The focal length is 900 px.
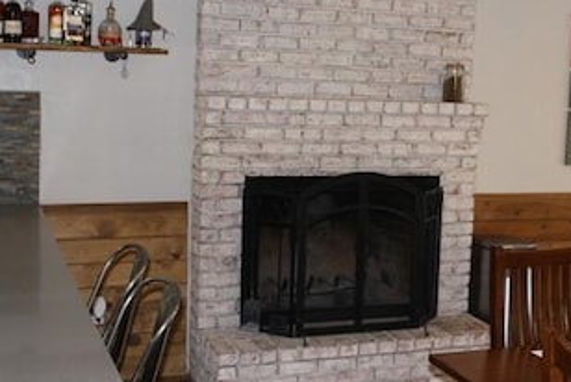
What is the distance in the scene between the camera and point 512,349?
257cm

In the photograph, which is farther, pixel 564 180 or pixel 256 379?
pixel 564 180

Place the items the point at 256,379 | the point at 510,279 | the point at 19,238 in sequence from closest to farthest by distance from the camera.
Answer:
1. the point at 510,279
2. the point at 19,238
3. the point at 256,379

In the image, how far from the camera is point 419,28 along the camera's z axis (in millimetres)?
4574

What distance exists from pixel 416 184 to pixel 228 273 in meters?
1.02

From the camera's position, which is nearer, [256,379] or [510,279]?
[510,279]

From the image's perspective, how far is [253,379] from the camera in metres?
4.14

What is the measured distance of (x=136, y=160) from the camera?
4.41m

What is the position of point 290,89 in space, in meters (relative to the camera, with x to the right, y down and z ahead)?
(0.03, -0.49, 4.42)

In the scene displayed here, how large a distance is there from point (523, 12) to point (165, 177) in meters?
2.12

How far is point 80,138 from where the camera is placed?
4317 millimetres

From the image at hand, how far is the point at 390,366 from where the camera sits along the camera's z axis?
4.33m

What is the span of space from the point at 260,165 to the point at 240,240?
1.20 ft

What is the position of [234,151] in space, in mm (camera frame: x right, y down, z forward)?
(-234, -188, 4304)

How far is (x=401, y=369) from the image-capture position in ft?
14.3

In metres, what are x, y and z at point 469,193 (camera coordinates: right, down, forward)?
(0.97, 0.02, 4.67)

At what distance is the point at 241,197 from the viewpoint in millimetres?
4347

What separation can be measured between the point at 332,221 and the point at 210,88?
855mm

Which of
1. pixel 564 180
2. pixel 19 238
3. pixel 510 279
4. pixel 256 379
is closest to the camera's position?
pixel 510 279

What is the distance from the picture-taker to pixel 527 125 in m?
4.96

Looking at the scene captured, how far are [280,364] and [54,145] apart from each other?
1.43 m

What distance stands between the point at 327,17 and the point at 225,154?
846 mm

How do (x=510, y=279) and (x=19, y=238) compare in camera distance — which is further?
(x=19, y=238)
